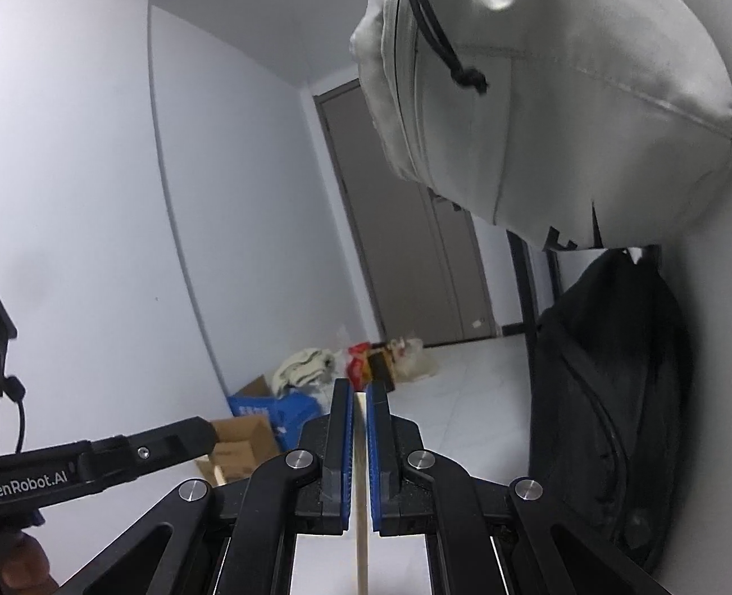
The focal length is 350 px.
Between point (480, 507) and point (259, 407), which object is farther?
point (259, 407)

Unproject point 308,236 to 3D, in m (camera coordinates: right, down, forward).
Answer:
(-0.346, -0.371, 2.060)

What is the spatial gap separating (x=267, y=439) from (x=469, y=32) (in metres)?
1.19

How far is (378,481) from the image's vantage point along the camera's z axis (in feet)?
0.24

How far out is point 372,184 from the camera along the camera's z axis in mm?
2306

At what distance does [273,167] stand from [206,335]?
3.555 feet

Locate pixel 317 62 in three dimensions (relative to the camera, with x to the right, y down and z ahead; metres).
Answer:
(-0.364, -1.785, 2.176)

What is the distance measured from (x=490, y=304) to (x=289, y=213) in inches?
55.02

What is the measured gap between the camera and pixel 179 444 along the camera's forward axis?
13.6cm

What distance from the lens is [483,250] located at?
2.12 metres

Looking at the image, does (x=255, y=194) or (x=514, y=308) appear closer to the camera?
(x=255, y=194)

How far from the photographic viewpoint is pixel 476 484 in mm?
71

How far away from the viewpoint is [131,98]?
988 millimetres

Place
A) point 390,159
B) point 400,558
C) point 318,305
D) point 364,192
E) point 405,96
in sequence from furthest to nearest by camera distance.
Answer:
point 364,192, point 318,305, point 400,558, point 390,159, point 405,96

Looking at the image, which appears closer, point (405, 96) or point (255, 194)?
point (405, 96)

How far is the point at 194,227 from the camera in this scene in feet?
4.18

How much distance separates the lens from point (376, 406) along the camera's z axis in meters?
0.11

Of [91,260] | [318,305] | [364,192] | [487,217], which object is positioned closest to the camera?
[487,217]

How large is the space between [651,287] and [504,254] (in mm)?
1997

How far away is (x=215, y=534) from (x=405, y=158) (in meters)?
0.22

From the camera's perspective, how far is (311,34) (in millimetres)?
2115

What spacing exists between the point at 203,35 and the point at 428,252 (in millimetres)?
1995

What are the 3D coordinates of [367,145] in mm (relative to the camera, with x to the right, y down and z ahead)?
(14, -1052, 2246)
